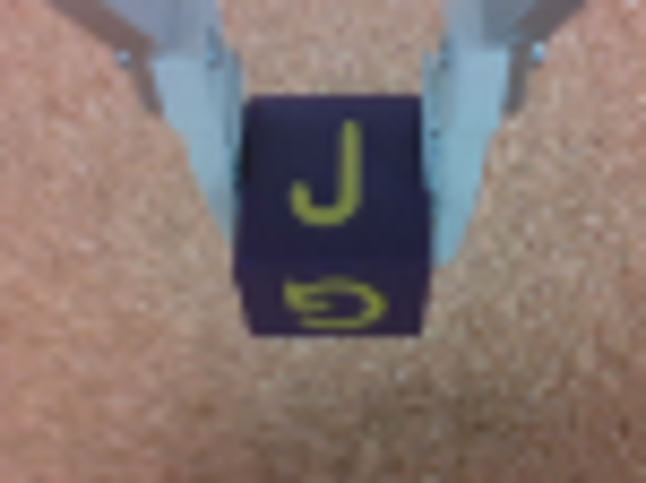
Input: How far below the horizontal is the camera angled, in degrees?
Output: 64
